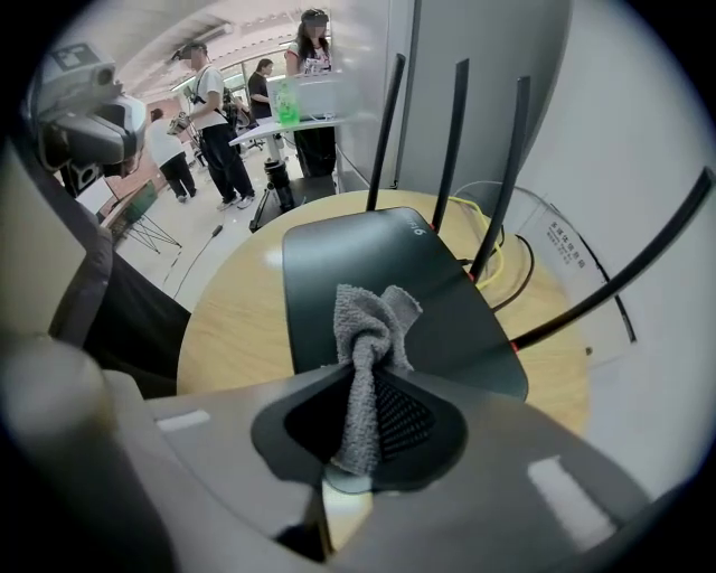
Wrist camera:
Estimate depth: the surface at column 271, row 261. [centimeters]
21.3 cm
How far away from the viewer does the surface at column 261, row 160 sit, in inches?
88.4 in
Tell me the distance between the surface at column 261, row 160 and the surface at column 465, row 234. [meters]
3.355 m
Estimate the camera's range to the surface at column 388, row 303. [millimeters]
118 mm
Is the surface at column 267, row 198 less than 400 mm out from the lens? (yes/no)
no
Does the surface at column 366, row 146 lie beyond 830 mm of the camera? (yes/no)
no
